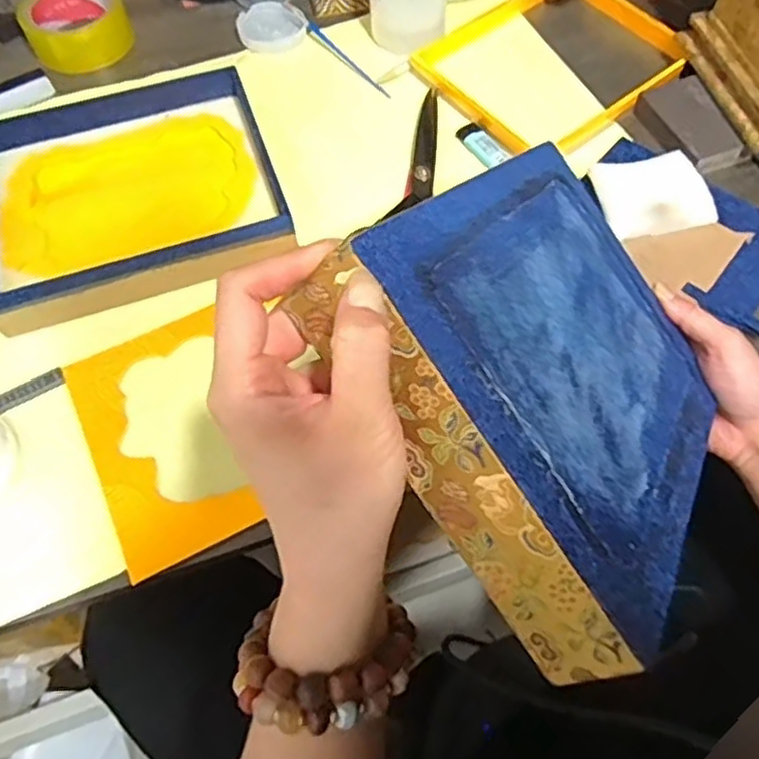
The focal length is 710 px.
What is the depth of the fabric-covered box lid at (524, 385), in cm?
37.9
